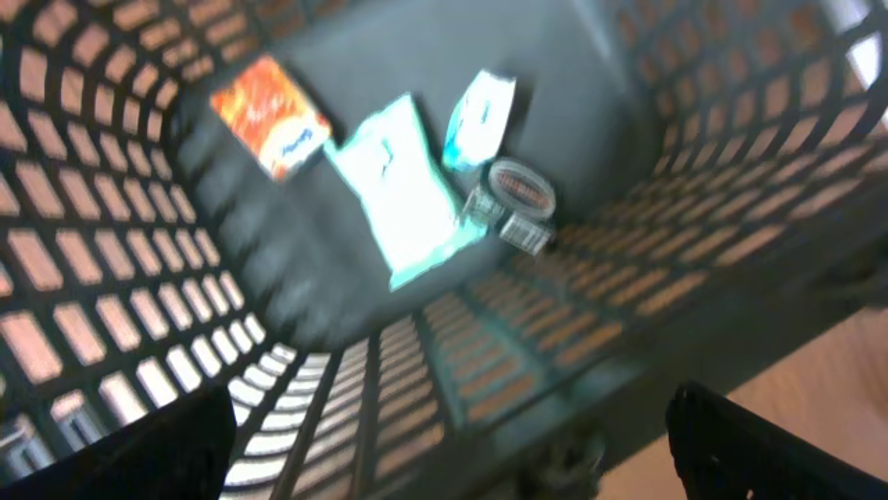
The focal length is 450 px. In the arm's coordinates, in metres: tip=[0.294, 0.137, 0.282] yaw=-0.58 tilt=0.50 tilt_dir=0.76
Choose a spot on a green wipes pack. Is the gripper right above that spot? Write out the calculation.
Green wipes pack: pixel (383, 161)
Going straight down, the gripper lands at: (405, 302)
Offset right in the picture ≈ -0.017 m
Offset up in the picture ≈ 0.102 m
Picture right, in the arm's axes = (cos(yaw), sin(yaw)) = (cos(-0.58), sin(-0.58)) = (0.836, -0.548)
Picture up, in the arm's axes = (-sin(yaw), cos(yaw)) = (0.548, 0.836)
Move = offset right · picture right + offset up · picture up = -0.017 · (0.836, -0.548) + 0.102 · (0.548, 0.836) = (0.042, 0.095) m
New position = tip + move = (0.294, 0.137) + (0.042, 0.095) = (0.336, 0.232) m
Distance to move = √(0.042² + 0.095²) = 0.104 m
Lined up (within 0.02 m)? 0.104 ≥ 0.02, so no
